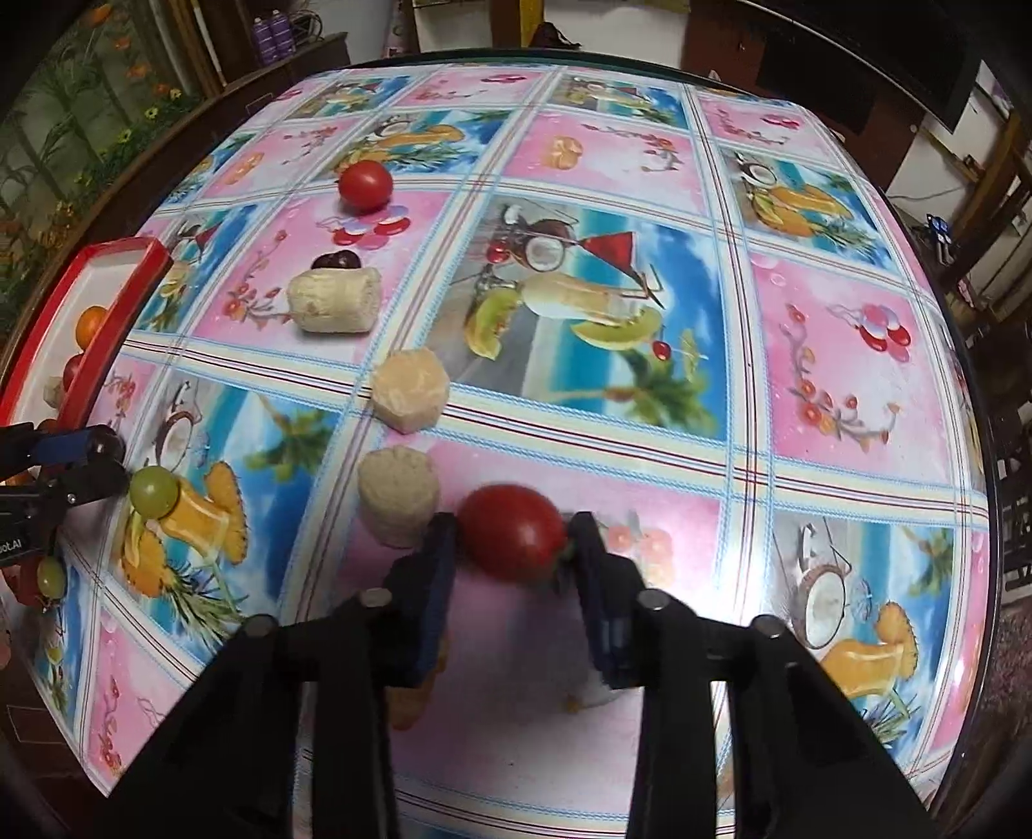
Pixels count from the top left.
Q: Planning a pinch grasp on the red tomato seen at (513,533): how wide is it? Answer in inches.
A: approx. 1.2 in
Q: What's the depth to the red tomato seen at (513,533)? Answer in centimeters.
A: approx. 10.5 cm
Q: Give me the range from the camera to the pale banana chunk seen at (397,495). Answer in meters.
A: approx. 0.109 m
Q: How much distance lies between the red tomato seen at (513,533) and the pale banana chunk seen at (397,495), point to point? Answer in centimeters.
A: approx. 3.5 cm
